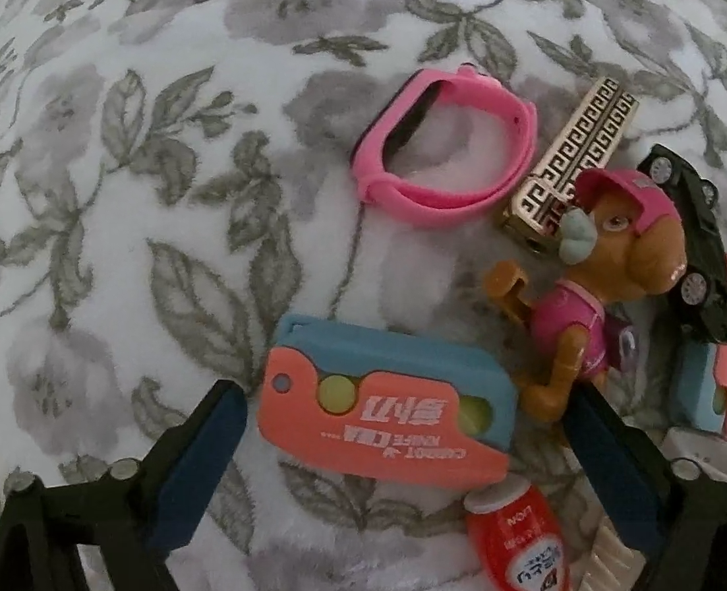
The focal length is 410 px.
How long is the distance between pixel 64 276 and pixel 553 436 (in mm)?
193

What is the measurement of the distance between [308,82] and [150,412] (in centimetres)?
13.4

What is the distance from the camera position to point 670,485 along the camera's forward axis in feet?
0.194

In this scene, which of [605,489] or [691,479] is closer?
[691,479]

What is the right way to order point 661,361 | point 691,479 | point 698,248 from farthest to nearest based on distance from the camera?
point 661,361 → point 698,248 → point 691,479

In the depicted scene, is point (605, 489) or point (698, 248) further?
point (698, 248)

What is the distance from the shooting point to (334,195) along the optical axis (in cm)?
13.3

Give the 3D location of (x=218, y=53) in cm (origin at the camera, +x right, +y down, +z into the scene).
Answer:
(-6.4, -10.1, 14.2)

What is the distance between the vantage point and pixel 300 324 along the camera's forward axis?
0.115 m

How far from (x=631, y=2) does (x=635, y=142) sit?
103mm

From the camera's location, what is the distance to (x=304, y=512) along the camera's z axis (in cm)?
12.0

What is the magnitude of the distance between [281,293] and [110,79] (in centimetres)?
13.8

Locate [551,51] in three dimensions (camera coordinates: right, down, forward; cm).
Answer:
(8.0, -10.6, 13.9)

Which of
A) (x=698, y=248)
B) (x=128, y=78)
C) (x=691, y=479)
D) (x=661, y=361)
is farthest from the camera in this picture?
(x=128, y=78)

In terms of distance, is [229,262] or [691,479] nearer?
[691,479]

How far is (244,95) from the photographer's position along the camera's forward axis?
0.457 ft

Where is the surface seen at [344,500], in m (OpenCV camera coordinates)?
(-0.007, 0.066, 0.120)

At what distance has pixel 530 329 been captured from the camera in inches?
4.28

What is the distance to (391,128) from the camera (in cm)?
11.8

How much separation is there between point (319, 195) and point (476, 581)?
0.146 meters

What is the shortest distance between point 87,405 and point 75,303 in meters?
0.039

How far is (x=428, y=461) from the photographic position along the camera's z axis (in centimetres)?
10.1

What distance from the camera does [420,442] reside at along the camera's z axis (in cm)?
10.2
